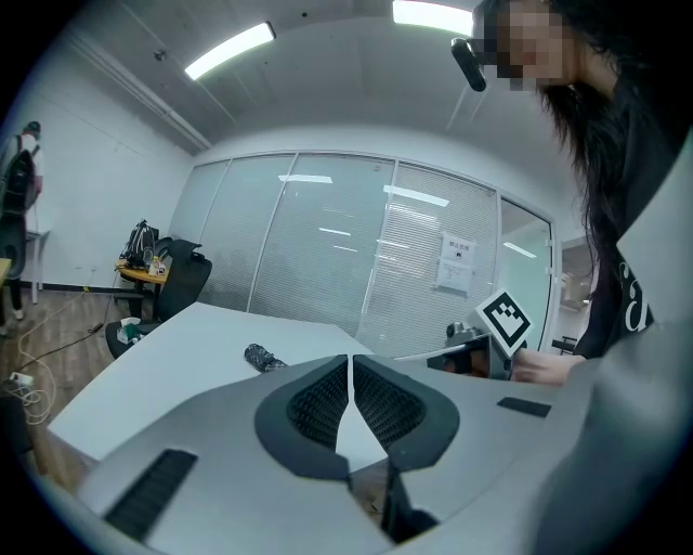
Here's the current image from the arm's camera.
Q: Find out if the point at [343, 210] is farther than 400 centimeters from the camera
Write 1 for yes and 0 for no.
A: 0
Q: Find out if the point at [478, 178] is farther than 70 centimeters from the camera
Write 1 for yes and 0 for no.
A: 1
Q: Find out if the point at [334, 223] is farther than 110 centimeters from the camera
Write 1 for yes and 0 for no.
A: 1
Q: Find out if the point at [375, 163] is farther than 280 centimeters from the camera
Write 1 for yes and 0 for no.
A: 0
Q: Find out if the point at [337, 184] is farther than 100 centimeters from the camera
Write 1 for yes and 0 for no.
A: 1
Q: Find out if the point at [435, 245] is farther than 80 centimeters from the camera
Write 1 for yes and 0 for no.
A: 1
